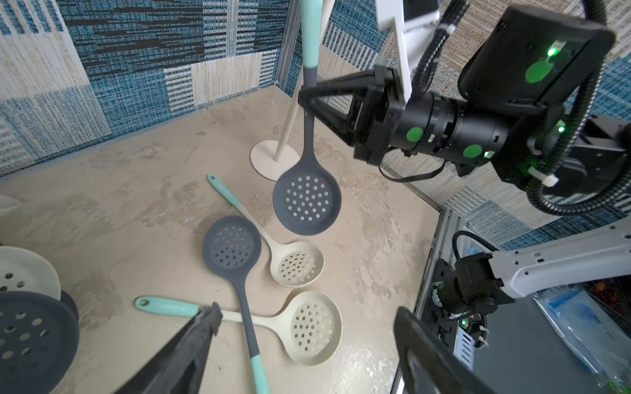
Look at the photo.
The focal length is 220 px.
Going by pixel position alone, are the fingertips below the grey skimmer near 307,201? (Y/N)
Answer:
Y.
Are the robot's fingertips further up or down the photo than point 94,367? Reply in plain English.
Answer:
The robot's fingertips are further up in the photo.
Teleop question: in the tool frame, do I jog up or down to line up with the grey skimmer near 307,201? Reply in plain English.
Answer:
For pointing at the grey skimmer near 307,201, the required vertical shift in the tool frame is down.
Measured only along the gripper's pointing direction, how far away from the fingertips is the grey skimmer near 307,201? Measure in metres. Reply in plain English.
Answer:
The grey skimmer near 307,201 lies ahead of the gripper tips, along the gripper axis, by 0.237 m.
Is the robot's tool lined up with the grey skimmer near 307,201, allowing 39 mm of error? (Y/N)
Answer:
N
